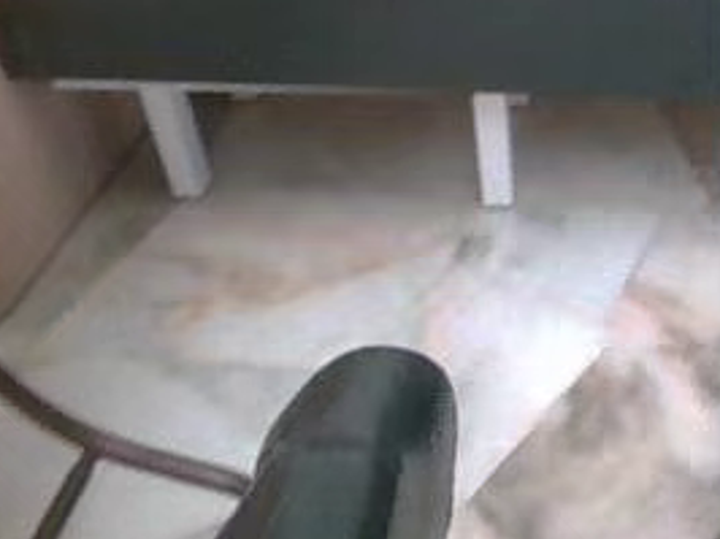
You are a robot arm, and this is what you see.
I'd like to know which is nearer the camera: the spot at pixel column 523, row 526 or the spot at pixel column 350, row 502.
the spot at pixel column 350, row 502
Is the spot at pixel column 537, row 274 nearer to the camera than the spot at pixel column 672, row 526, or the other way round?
the spot at pixel column 672, row 526
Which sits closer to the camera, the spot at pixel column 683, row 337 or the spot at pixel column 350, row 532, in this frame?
the spot at pixel column 350, row 532
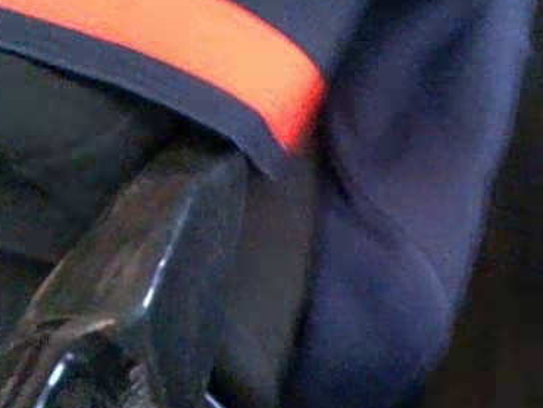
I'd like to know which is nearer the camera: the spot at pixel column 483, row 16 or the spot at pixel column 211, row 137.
the spot at pixel column 211, row 137
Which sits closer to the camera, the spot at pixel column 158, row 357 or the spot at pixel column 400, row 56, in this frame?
the spot at pixel column 158, row 357
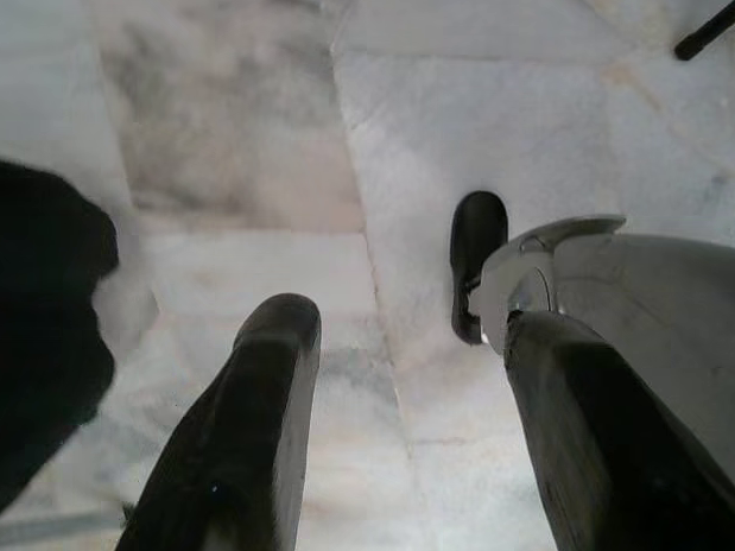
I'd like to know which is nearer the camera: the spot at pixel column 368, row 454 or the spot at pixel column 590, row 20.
the spot at pixel column 590, row 20
